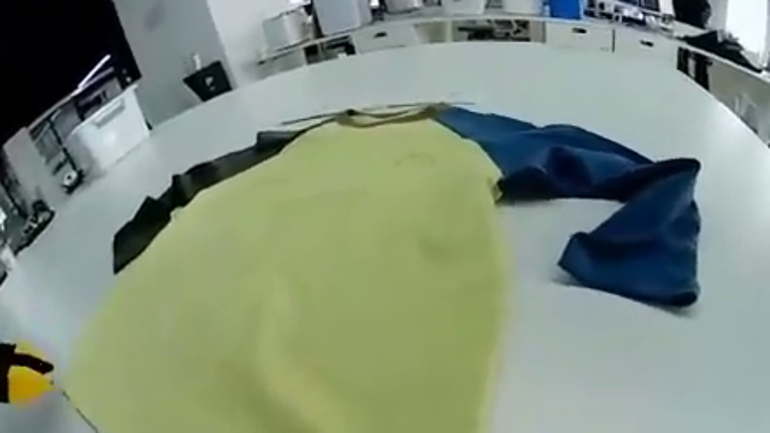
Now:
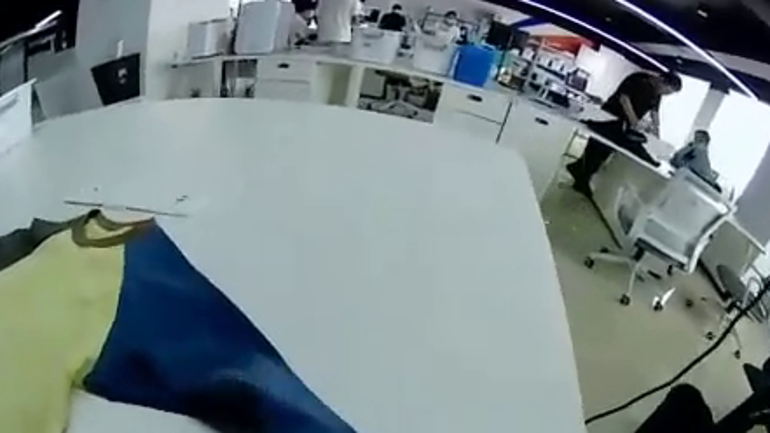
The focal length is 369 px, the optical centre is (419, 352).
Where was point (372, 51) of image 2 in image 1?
[463, 4]
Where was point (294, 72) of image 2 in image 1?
[393, 38]
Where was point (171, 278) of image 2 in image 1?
[519, 130]
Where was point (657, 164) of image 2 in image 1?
[759, 71]
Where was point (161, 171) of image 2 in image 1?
[390, 87]
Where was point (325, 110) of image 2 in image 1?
[491, 44]
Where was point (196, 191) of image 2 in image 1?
[454, 90]
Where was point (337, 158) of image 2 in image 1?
[553, 68]
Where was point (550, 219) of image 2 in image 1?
hidden
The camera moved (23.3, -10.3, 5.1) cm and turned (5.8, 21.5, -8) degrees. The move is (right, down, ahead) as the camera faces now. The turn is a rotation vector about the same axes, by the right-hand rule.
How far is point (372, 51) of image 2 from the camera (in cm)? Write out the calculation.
Same point in image 1: (463, 4)
Lens distortion: too large to triangulate
Estimated depth: about 158.9 cm
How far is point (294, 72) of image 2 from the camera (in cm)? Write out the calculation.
Same point in image 1: (393, 38)
Lens distortion: too large to triangulate
Estimated depth: about 164.2 cm
